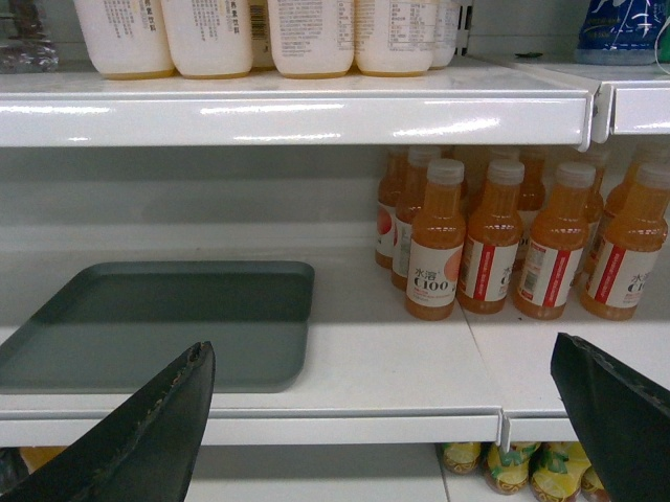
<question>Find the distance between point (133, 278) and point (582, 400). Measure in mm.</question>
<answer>636 mm</answer>
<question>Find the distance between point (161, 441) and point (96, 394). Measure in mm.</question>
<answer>429 mm</answer>
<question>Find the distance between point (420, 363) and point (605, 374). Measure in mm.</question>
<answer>392 mm</answer>
